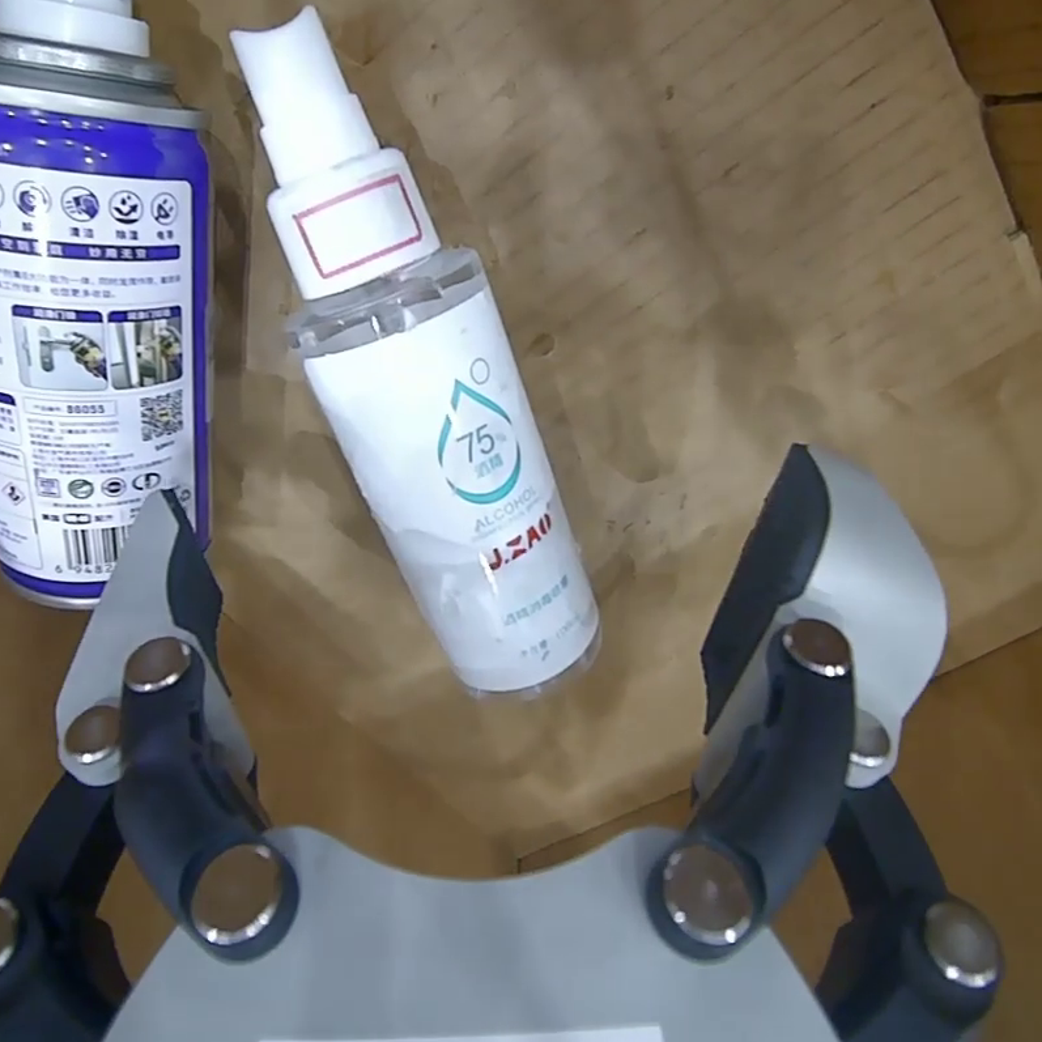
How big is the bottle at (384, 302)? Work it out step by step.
Real size ≈ 13.3 cm
Endpoints: (256, 31), (561, 675)
Size in the image = √((561 − 256)² + (675 − 31)²) = 713 px
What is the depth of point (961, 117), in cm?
12.2
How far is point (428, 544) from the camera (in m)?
0.123
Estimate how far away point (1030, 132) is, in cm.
11.2
